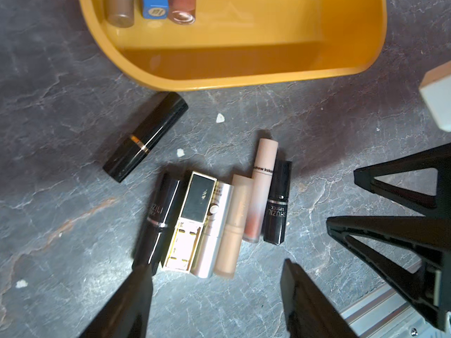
Question: Seen from the wrist camera, is moving the pink gloss tube toward the lone black lipstick a move to the right or to the left? Return JSON.
Answer: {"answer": "left"}

Question: So the gripper opens to 4.1 centimeters. Is the lone black lipstick narrow enough for it? Return JSON.
Answer: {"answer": true}

